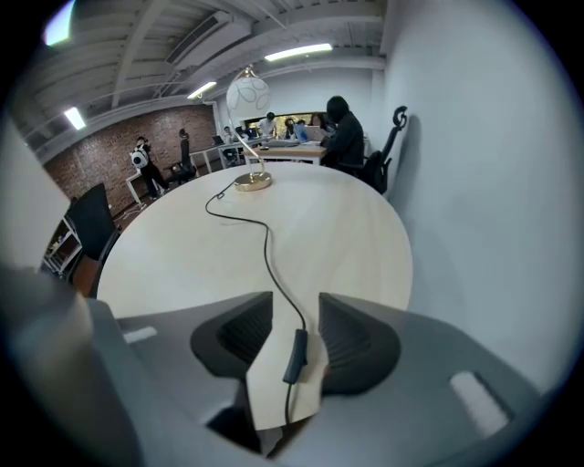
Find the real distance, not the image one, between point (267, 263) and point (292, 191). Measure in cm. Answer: 29.5 cm
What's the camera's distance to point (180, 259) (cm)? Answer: 24.0 cm
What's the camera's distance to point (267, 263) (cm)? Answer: 21.7 cm
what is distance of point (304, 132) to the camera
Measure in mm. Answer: 1412 mm
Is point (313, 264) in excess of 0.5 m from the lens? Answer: Nope
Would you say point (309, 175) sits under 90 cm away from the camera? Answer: Yep
